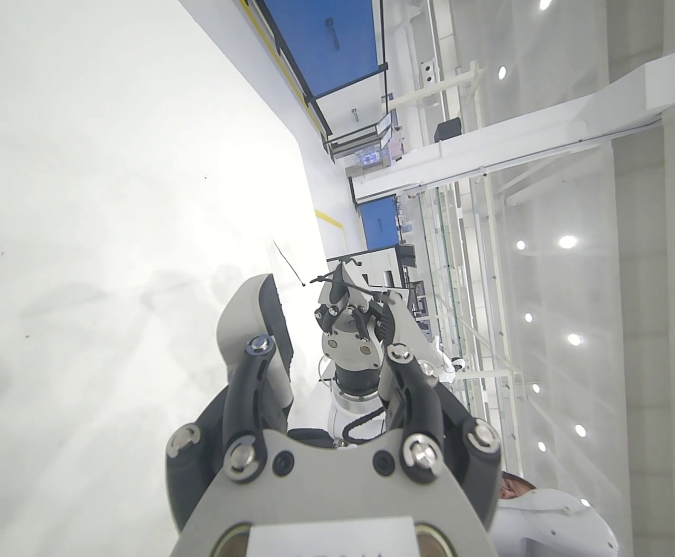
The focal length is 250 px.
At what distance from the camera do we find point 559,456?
383.7 centimetres

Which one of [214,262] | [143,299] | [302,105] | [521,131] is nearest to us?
[143,299]

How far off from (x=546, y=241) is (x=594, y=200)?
0.820 meters

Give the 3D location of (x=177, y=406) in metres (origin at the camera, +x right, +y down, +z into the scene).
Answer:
(-0.137, 0.097, 0.205)

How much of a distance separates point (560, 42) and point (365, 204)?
113.13 inches

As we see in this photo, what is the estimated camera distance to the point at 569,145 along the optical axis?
2.600 meters

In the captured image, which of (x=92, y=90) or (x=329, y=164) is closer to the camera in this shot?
(x=92, y=90)

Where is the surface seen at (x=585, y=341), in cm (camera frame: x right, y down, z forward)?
(338.2, 61.0, 313.1)

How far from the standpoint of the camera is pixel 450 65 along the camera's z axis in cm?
380.2

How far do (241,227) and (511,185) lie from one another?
5064 millimetres

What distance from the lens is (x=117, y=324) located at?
17.3 cm

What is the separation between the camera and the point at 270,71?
1.961 metres

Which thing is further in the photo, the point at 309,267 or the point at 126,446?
the point at 309,267

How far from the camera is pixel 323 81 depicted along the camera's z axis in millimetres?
2450

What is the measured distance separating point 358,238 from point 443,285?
2.240 m

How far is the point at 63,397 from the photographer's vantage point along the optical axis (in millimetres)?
138

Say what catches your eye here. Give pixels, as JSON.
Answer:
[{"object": "zip tie", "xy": [288, 262]}]

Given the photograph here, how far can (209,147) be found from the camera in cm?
30.1
